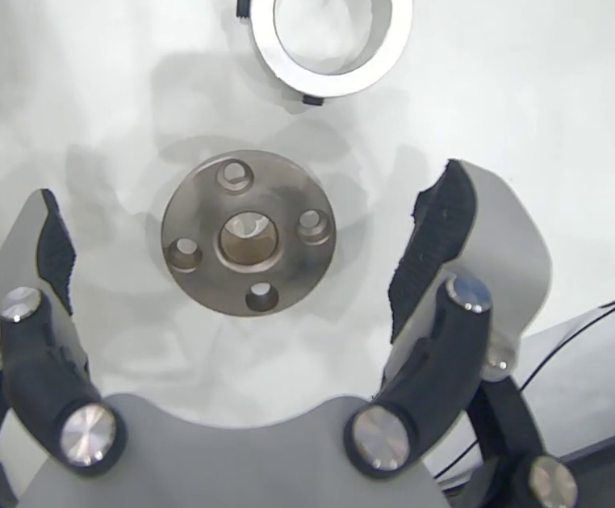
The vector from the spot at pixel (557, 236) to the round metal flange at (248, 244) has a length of 5.0 inches.
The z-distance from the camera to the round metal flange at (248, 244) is 4.9 inches.
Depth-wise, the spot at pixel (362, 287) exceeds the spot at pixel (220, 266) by 1.5 inches.
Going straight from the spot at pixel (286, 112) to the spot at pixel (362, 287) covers 3.0 inches.
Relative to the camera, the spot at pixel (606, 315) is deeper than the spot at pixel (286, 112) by 31.7 inches.
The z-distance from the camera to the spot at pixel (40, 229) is 3.4 inches.
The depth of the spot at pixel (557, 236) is 6.6 inches.
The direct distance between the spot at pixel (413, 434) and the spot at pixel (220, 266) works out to 3.0 inches.
